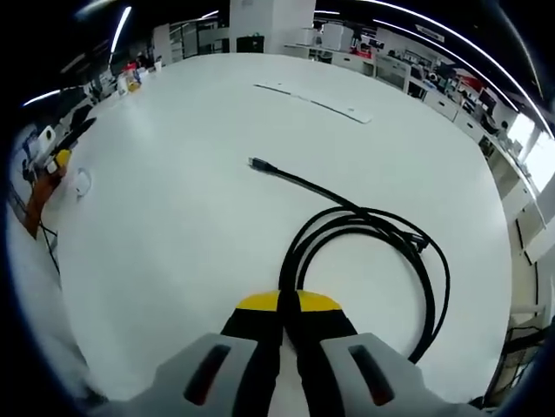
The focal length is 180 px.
Relative to the camera, the surface at (135, 151) sits at a depth of 25 centimetres.
Out of the surface at (414, 172) and the surface at (174, 242), closest to the camera is the surface at (174, 242).
The distance from the camera to the surface at (424, 214) is 18 centimetres.
